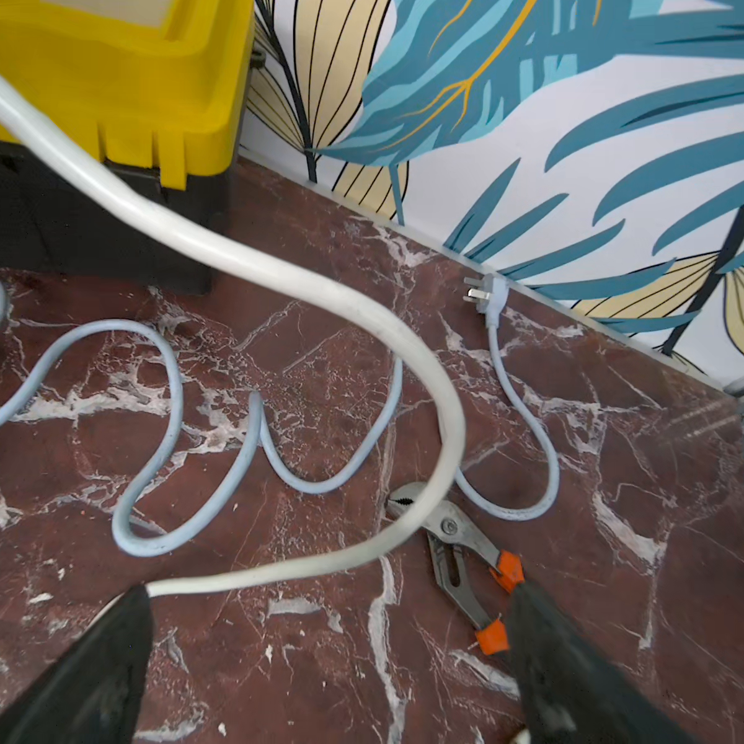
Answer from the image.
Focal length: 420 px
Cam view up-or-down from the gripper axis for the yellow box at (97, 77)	up
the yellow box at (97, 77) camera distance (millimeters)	204
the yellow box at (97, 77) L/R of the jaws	left
